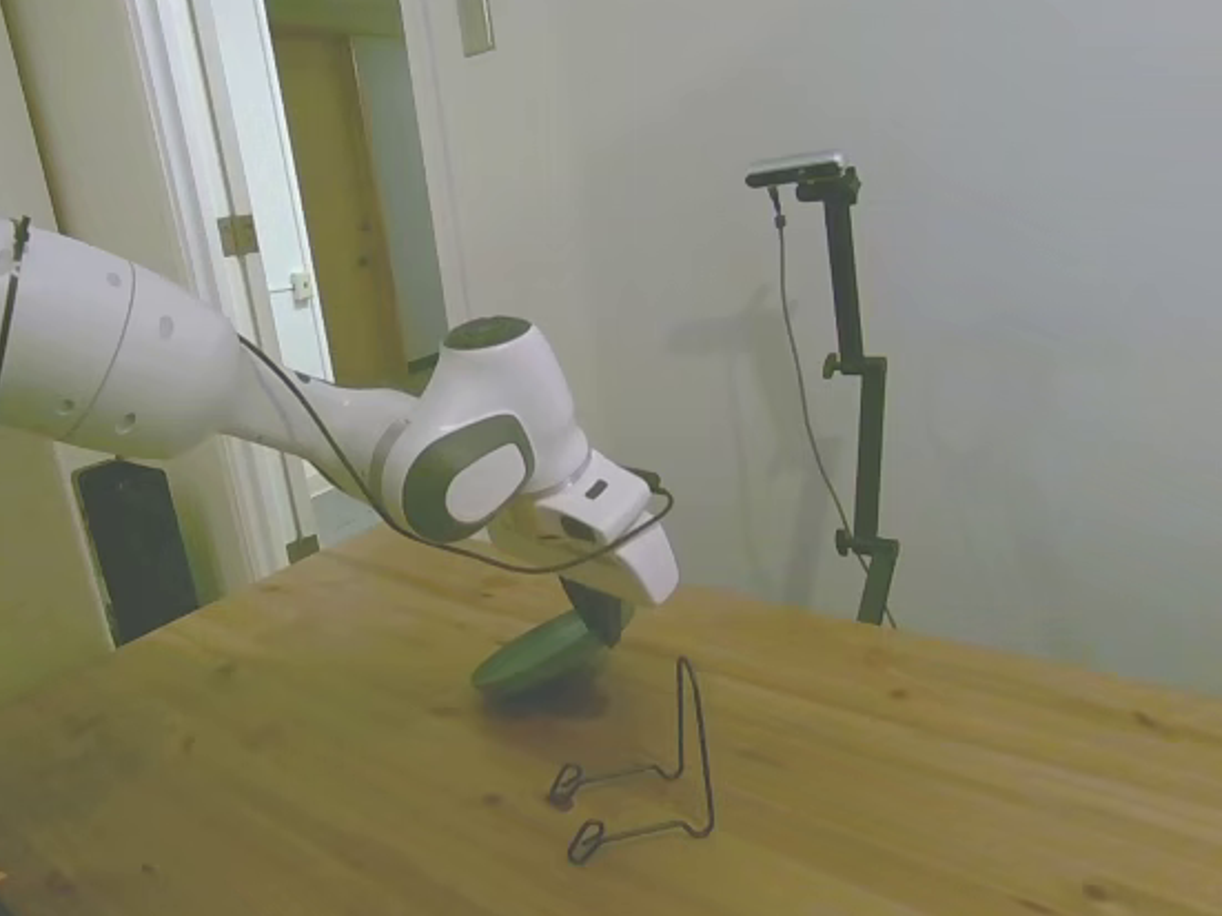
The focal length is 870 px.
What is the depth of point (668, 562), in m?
0.71
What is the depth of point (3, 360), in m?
0.42
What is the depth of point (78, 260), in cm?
45.0
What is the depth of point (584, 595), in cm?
79.8
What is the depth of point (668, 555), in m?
0.70
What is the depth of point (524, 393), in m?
0.65
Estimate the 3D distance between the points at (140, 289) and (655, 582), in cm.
43.5
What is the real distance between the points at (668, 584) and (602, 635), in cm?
13.9
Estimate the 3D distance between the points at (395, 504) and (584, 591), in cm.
24.3
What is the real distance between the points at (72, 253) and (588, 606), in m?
0.53
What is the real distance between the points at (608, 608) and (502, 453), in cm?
24.6
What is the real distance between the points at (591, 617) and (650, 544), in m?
0.15
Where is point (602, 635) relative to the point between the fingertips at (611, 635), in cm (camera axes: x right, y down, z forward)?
-1.0, -0.3, -1.4
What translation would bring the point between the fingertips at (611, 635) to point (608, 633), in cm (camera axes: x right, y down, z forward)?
-0.5, -0.8, -2.3
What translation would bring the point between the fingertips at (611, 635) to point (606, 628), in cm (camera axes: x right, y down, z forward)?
-0.7, -1.3, -2.9
